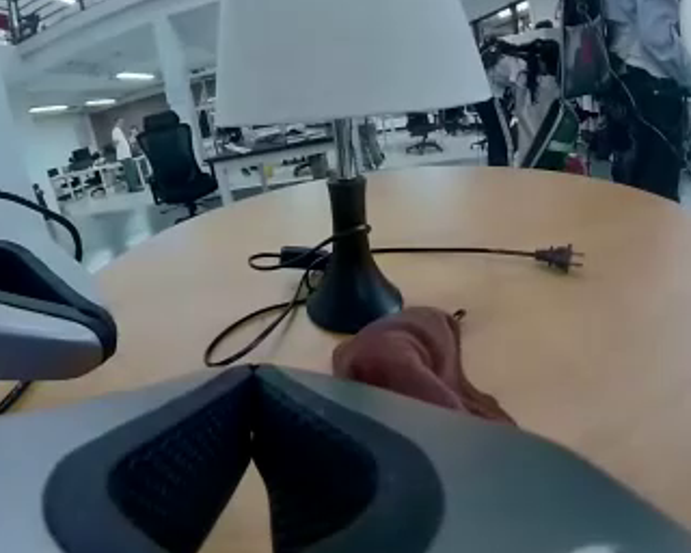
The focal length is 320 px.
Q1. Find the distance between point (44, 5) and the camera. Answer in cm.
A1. 204.9cm

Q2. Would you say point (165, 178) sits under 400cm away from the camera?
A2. yes

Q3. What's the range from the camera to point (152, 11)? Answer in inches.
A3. 92.8in

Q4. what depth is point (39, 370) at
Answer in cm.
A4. 9.0cm

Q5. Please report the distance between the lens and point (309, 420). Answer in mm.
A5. 88mm

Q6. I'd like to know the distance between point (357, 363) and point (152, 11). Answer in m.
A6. 4.142m

